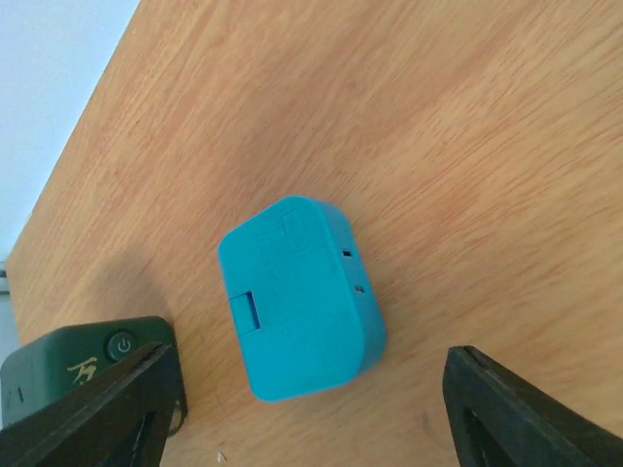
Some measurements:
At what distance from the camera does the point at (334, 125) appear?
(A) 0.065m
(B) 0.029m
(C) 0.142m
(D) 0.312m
C
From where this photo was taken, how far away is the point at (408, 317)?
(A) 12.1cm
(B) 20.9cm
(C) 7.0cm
A
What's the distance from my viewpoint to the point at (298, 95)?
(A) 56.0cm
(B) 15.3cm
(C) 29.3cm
B
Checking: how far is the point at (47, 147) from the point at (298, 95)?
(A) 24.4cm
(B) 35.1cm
A
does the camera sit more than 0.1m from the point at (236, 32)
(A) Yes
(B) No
A
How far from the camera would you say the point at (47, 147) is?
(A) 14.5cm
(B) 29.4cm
B
